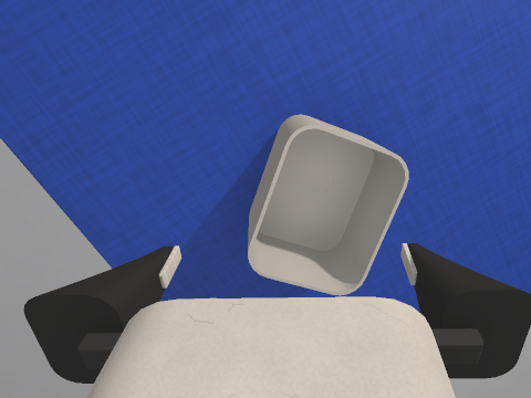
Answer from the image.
| the bin near (323,206) offset from fingertips along pointing direction | 18.8cm |
| fingertips → the point at (235,215) | 21.0cm |
| sideways alignment to the bin near (323,206) | Right 1.8cm |
| forward end effector travel left to the point at (354,10) | 22.7cm |
| lateral correction for the point at (354,10) | Right 4.4cm |
| wrist-cam vertical offset from the gripper's centerline to the point at (354,10) | Up 7.8cm |
